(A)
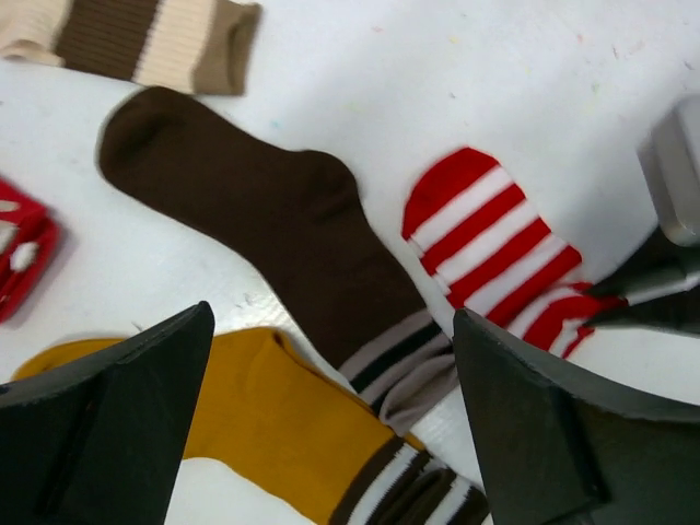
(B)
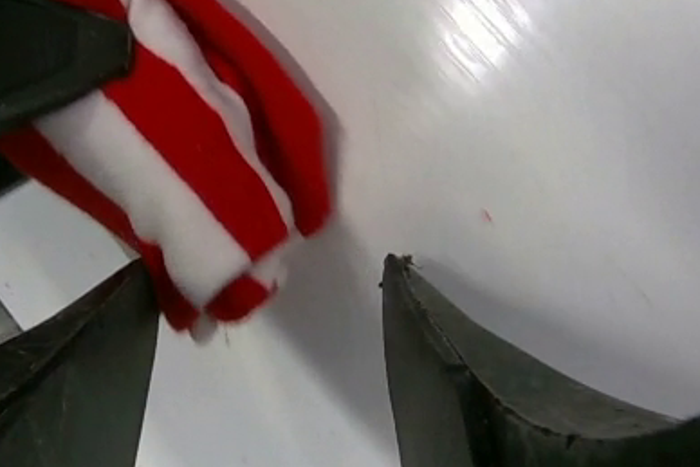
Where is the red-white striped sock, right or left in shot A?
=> Right.
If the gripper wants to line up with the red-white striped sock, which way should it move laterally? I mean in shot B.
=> Left.
